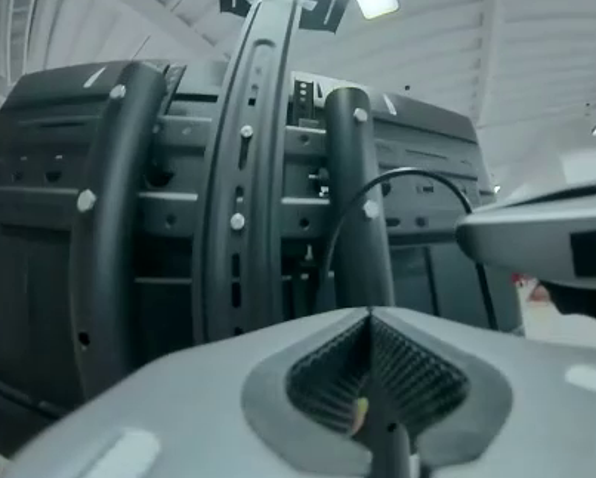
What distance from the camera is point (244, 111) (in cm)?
21.6

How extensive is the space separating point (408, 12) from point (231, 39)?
1.33m

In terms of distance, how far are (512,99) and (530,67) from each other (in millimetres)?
506

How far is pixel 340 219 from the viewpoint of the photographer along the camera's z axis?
0.17 m

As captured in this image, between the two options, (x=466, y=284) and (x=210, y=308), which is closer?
(x=210, y=308)

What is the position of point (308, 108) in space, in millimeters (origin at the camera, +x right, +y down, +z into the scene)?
(7, -194, 303)

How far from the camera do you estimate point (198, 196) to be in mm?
205

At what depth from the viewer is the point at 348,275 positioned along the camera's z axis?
17.3cm

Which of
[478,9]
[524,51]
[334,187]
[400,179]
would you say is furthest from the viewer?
[524,51]

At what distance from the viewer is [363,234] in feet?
0.56

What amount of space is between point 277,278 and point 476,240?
0.16 m

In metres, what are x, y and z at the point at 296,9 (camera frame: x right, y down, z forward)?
(-0.028, -0.346, 0.243)

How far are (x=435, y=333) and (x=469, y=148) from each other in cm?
53.5

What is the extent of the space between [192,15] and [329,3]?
156.0 cm

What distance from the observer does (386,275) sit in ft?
0.55

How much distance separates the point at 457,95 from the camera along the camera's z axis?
1574 mm

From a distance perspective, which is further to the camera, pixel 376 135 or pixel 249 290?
pixel 376 135

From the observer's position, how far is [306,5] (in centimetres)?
24.7

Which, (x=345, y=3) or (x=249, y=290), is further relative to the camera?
(x=345, y=3)

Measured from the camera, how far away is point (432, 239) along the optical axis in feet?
0.80

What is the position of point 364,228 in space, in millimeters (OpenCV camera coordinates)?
(51, -7, 170)

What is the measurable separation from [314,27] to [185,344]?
0.60 metres

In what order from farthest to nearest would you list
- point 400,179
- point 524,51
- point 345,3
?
point 524,51
point 345,3
point 400,179
